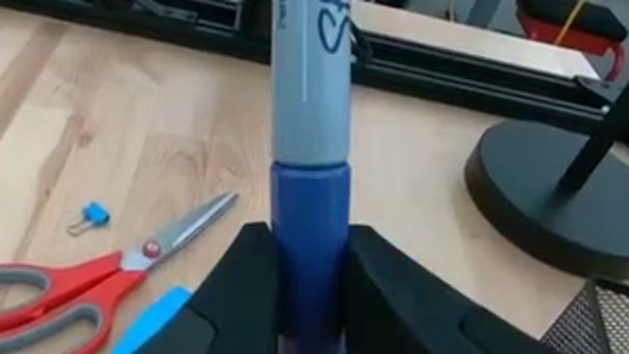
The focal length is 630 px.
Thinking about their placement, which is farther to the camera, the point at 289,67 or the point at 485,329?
the point at 289,67

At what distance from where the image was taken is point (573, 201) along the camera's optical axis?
489 millimetres

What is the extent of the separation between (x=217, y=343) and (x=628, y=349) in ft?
0.938

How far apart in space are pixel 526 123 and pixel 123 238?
0.355 metres

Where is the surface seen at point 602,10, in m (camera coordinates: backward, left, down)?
(-2.399, -1.044, -0.614)

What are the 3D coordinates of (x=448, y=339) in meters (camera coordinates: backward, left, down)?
(-0.068, -0.014, 0.017)

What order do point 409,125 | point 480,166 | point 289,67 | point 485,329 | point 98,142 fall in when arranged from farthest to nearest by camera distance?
point 409,125 > point 480,166 > point 98,142 > point 289,67 > point 485,329

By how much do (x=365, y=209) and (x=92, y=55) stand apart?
10.14 inches

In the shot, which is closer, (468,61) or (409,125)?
(409,125)

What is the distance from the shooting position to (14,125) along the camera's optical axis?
1.369ft

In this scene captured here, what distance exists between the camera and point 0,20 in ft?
1.661

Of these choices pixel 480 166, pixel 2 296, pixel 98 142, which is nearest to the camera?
pixel 2 296

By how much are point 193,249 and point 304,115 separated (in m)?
0.305

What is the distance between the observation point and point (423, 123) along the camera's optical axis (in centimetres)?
56.4

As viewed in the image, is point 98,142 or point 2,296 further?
point 98,142

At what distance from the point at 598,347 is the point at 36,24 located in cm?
47.4

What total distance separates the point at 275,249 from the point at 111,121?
386 mm

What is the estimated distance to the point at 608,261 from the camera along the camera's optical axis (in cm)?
46.0

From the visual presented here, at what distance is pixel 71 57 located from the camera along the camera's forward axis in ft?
1.623

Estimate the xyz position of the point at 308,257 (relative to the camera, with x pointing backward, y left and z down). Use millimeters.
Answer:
(-98, 1, 12)

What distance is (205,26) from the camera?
1.811 ft

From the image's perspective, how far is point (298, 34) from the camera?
0.299ft

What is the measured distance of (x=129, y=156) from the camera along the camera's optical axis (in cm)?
42.7
